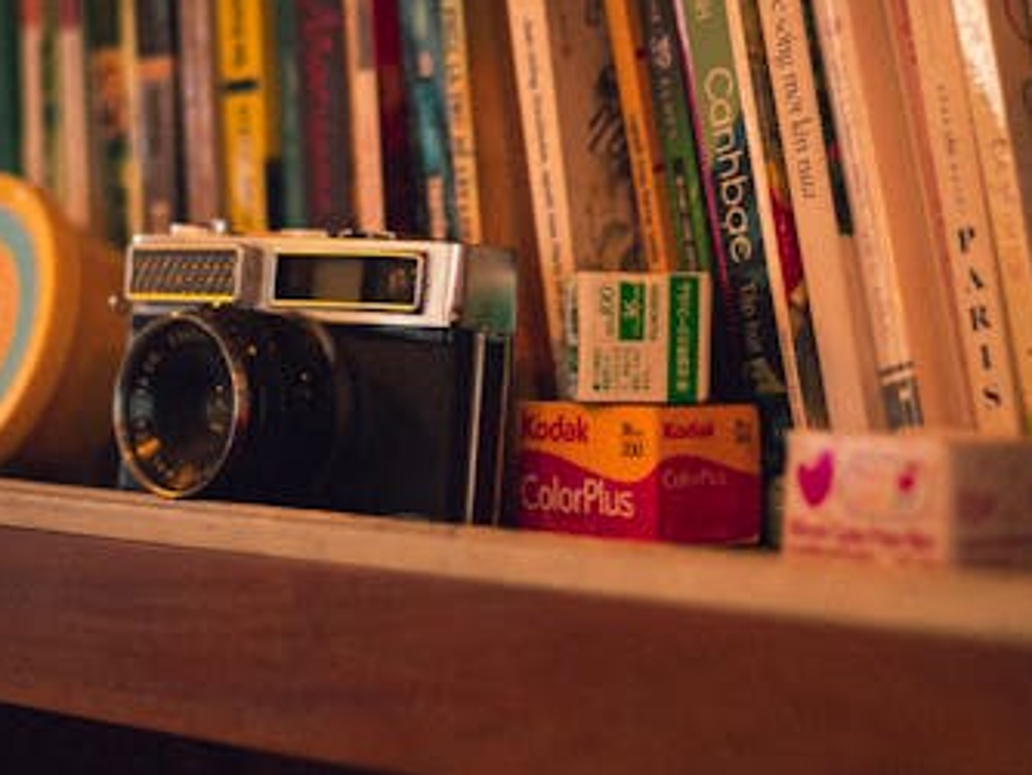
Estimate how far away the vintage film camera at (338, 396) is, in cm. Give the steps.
Edges: (116, 379), (512, 379)
Real size ≈ 16.1 cm
Apparent size = 512 − 116 = 396 px
Focal length ≈ 2130 px
Distance = focal length × real size / apparent size = 2130 × 16.1 / 396 = 86.6 cm
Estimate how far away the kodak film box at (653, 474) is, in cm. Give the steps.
Edges: (511, 472), (764, 477)
Real size ≈ 9.7 cm
Apparent size = √((764 − 511)² + (477 − 472)²) = 253 px
Distance = focal length × real size / apparent size = 2130 × 9.7 / 253 = 81.7 cm
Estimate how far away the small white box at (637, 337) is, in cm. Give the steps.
Edges: (562, 342), (711, 342)
Real size ≈ 5.7 cm
Apparent size = 711 − 562 = 149 px
Distance = focal length × real size / apparent size = 2130 × 5.7 / 149 = 81.5 cm
